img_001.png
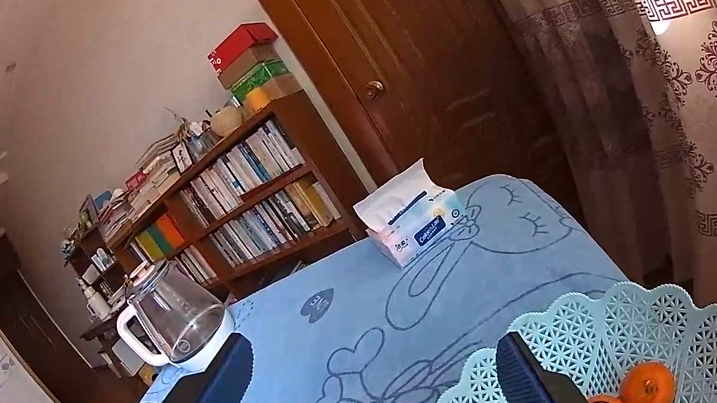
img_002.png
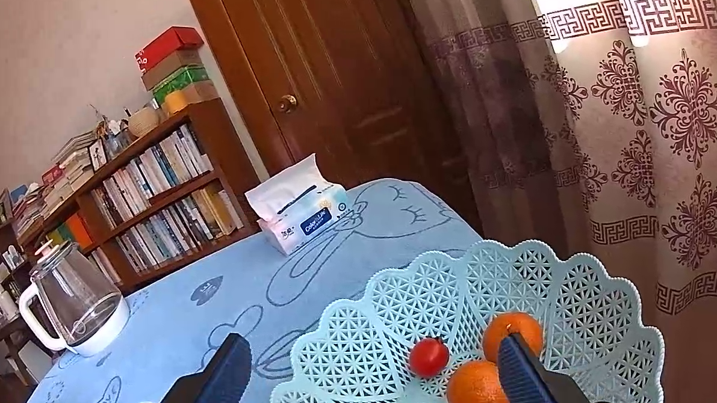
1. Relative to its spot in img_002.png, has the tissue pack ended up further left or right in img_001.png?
right
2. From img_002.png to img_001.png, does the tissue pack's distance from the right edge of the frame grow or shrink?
shrink
